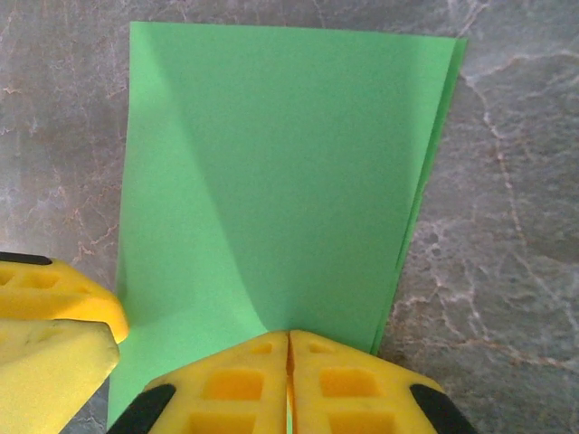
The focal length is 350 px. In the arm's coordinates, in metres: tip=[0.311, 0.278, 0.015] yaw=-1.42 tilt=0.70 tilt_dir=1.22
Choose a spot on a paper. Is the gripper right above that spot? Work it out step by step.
Paper: pixel (289, 154)
Going straight down, the gripper lands at: (294, 347)
Offset right in the image ≈ 0.001 m
Offset up in the image ≈ 0.050 m
Image right, in the arm's axes = (cos(yaw), sin(yaw)) = (cos(-1.42), sin(-1.42)) = (0.150, -0.989)
Image up, in the arm's axes = (-sin(yaw), cos(yaw)) = (0.989, 0.150)
Move = offset right × image right + offset up × image up = 0.001 × (0.150, -0.989) + 0.050 × (0.989, 0.150) = (0.050, 0.007) m
Goal = tip + move = (0.311, 0.278) + (0.050, 0.007) = (0.361, 0.285) m
Distance to move = √(0.050² + 0.007²) = 0.050 m
Lined up (within 0.02 m)? 0.050 ≥ 0.02, so no
